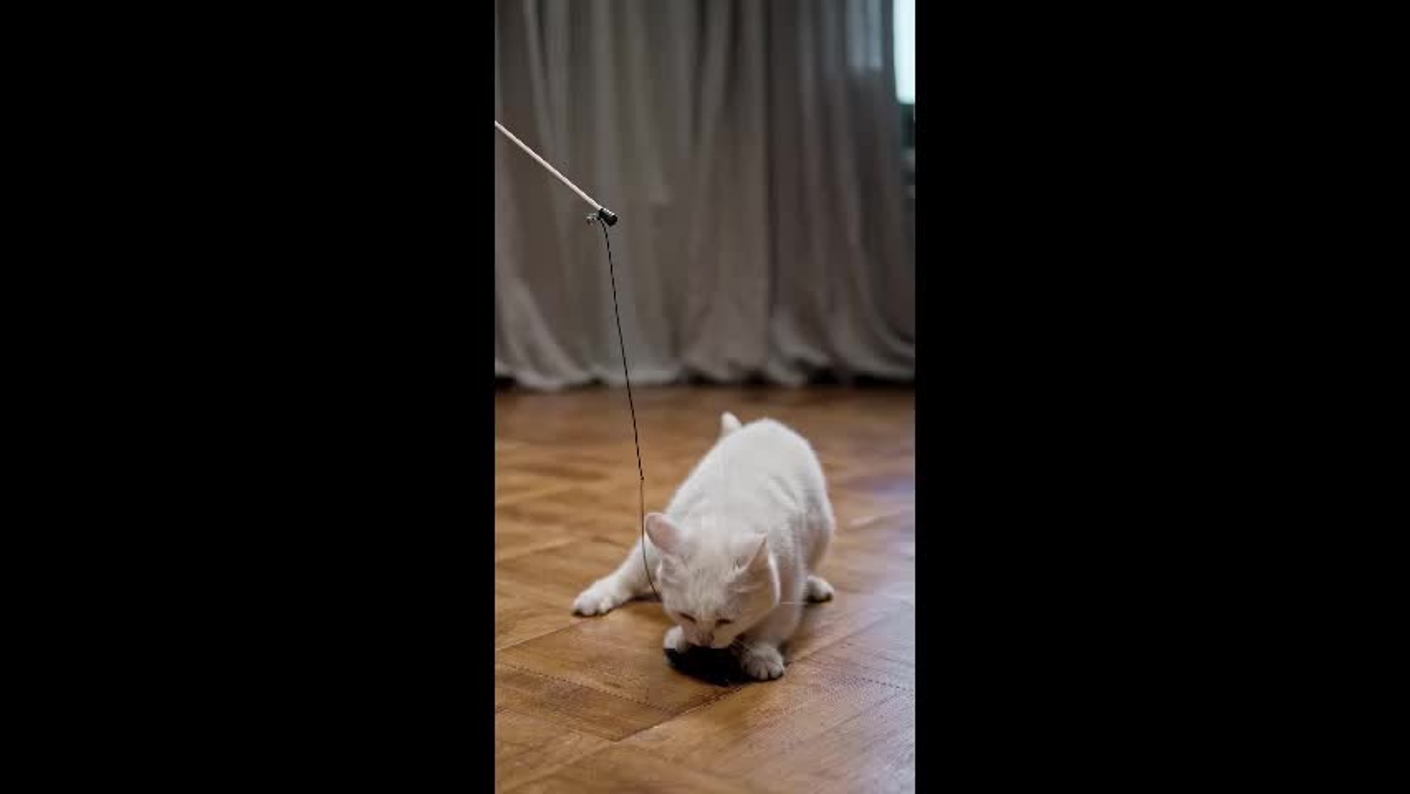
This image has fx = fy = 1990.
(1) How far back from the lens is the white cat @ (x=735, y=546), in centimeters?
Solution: 178.6 cm.
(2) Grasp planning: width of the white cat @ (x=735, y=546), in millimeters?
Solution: Around 169 mm across.
